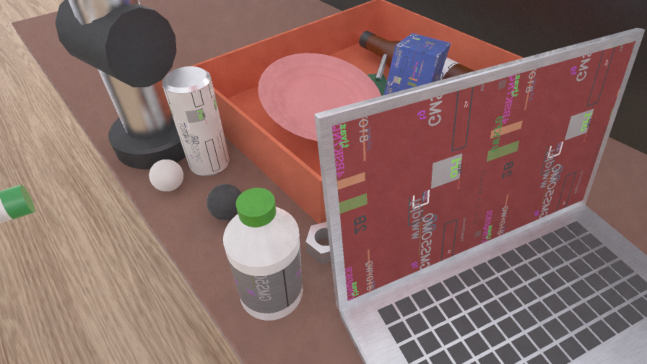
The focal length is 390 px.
Q: Are the camera and the bottle at (264,256) separated by more than 200 mm? Answer yes or no.
A: yes
Q: Which has more distance from the camera: the plate at (310,89) or the can at (197,119)?
A: Farther: the plate
Q: I want to know how far pixel (422,30) is from the camera.
A: Somewhere near 703 mm.
Q: what is distance between the ball at (166,175) and the can at (197,119)
A: About 81 mm apart.
Q: How far into the scene is pixel (469,232), counting from the camera?
A: I'd say 401 mm.
Q: Is the distance from the camera to pixel (333,19) greater than the distance to pixel (302,296)? Answer yes or no.
A: yes
